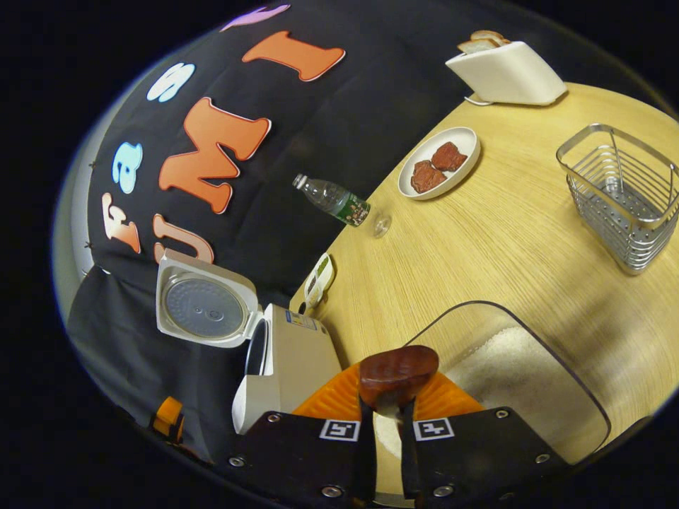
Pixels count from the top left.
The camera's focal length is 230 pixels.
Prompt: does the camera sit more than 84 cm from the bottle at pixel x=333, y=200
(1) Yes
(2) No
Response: 2

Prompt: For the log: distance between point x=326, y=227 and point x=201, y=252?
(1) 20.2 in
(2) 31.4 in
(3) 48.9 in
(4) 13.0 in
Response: 1

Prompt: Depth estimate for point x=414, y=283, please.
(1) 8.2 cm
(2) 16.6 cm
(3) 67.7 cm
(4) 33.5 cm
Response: 4

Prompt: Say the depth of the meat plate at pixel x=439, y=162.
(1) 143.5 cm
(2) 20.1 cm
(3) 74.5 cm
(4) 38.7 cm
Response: 4

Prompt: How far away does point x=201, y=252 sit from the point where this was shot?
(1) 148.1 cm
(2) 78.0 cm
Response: 2

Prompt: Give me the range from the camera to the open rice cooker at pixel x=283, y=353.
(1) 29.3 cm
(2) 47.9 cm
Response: 1

